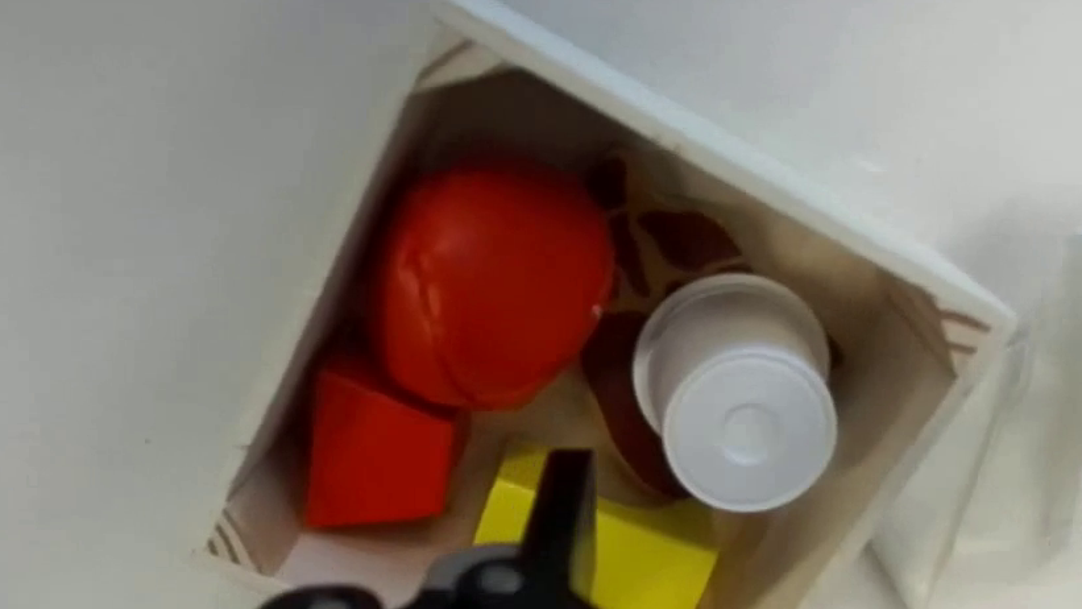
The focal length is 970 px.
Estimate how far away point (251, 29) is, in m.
0.235
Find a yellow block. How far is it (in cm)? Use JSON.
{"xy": [642, 556], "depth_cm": 24.0}
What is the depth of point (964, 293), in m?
0.227
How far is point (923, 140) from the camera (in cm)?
25.1
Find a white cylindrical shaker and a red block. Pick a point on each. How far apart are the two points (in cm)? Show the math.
White cylindrical shaker: at (750, 429), depth ≈ 20.3 cm
Red block: at (381, 456), depth ≈ 22.8 cm
Gap across the image ≈ 8.5 cm
Depth gap = 22.8 - 20.3 = 2.5 cm
Distance = √(gap across the image² + depth gap²) = √(8.5² + 2.5²) = 8.9 cm
